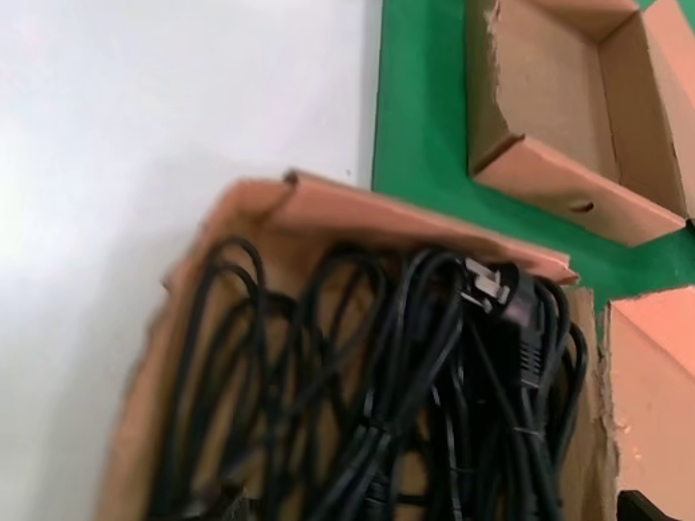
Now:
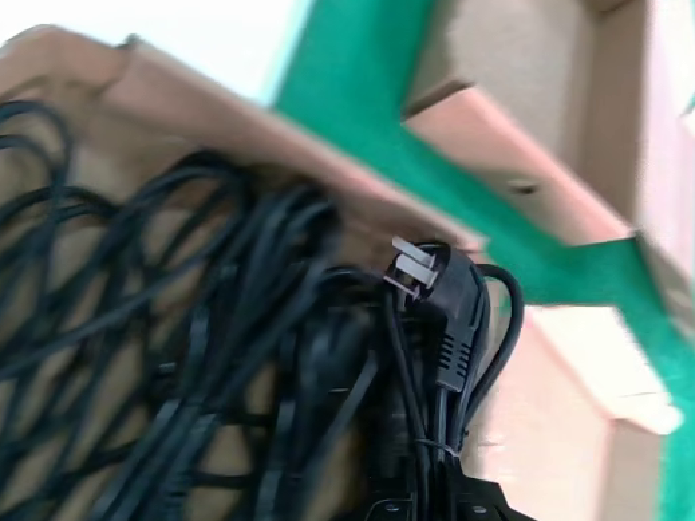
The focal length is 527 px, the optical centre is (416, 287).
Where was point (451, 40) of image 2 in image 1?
[499, 105]
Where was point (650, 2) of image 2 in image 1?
[642, 21]
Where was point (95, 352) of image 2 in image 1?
[304, 413]
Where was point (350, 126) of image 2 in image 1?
[432, 194]
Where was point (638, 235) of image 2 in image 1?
[689, 222]
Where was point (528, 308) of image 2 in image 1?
[614, 303]
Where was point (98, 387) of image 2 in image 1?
[317, 439]
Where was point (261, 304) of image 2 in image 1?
[420, 349]
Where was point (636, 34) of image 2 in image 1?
[638, 50]
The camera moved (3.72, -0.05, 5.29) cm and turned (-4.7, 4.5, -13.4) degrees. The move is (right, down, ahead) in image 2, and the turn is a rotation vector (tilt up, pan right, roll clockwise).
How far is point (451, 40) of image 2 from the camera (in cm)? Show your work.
Same point in image 1: (499, 105)
Lens distortion: small
Without the rotation = (499, 105) rotated by (4.7, -4.5, 13.4) degrees = (505, 78)
Parallax in x = 505 − 451 = 54 px
Pixels from centre = 505 − 416 = 89 px
Depth = (focal length × move right − pixels from centre × move ahead) ÷ parallax = (527 × 3.72 − 89 × 5.29) ÷ 54 = (1960.44 − 470.81) ÷ 54 = 1489.63 ÷ 54 = 27.6 cm
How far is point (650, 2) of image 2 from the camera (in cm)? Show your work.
Same point in image 1: (642, 21)
Lens distortion: small
Without the rotation = (642, 21) rotated by (4.7, -4.5, 13.4) degrees = (663, 32)
Parallax in y = 32 − 2 = 30 px
Pixels from centre = 32 − 287 = -255 px
Depth = (focal length × move down − pixels from centre × move ahead) ÷ parallax = (527 × (-0.05) − (-255) × 5.29) ÷ 30 = (-26.35 − (-1348.95)) ÷ 30 = 1322.6 ÷ 30 = 44.1 cm
